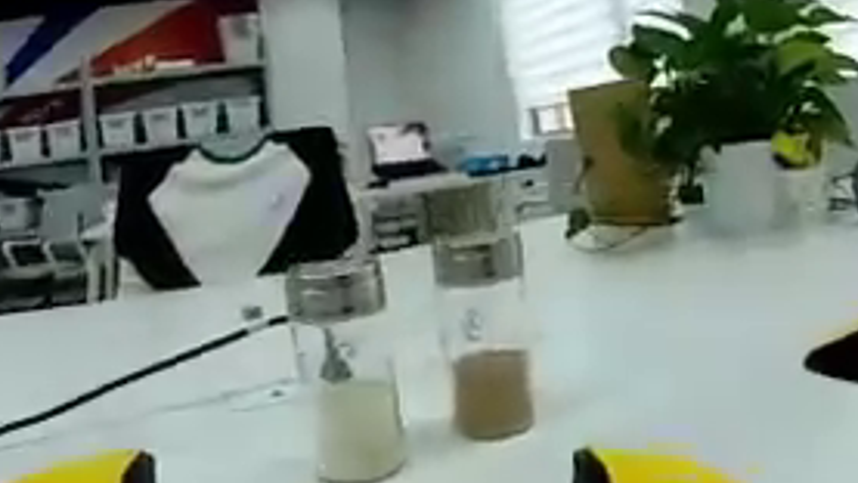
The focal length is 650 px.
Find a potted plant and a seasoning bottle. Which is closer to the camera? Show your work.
Potted plant: at (738, 75), depth ≈ 76.9 cm
Seasoning bottle: at (339, 292), depth ≈ 33.1 cm
Comparison: 33.1 < 76.9
Answer: seasoning bottle
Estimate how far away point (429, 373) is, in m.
0.508
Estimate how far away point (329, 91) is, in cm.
538.2
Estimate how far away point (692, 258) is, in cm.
75.0
